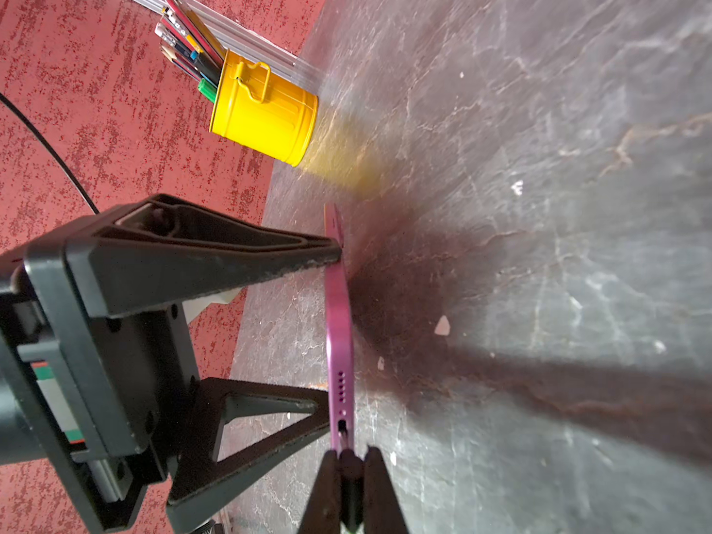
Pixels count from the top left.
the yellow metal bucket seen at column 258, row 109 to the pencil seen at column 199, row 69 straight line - 2.7 in
